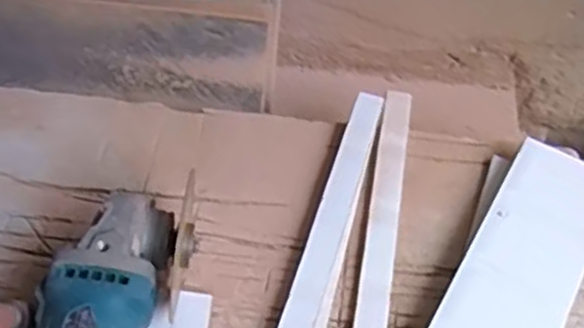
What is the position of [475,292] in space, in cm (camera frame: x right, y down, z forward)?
(12.2, 8.6, 49.7)

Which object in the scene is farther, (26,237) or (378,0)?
(378,0)

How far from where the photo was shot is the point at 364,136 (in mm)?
585

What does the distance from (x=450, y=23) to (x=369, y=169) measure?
0.189m

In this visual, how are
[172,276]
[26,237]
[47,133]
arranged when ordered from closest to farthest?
[172,276]
[26,237]
[47,133]

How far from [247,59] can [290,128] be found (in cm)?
8.4

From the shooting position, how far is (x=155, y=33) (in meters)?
0.631

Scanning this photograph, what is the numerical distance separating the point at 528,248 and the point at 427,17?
0.249m

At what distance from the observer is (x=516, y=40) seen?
69.5 cm

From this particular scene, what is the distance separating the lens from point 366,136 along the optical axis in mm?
586

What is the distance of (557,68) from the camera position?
72.1 centimetres

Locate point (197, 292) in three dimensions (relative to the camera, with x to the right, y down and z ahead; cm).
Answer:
(-6.6, 9.0, 50.2)

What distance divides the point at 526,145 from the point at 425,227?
0.103 meters

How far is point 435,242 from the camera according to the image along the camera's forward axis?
0.549 meters

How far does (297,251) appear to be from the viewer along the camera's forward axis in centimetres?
52.8

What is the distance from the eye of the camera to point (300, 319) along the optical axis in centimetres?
48.9

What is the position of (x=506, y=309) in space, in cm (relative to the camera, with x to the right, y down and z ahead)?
(14.0, 9.6, 48.9)

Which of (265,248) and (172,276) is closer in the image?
(172,276)

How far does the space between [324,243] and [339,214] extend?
2.9cm

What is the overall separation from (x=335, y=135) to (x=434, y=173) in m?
0.083

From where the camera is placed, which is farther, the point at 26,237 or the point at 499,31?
the point at 499,31

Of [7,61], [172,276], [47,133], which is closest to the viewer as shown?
[172,276]

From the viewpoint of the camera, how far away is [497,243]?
1.716 ft
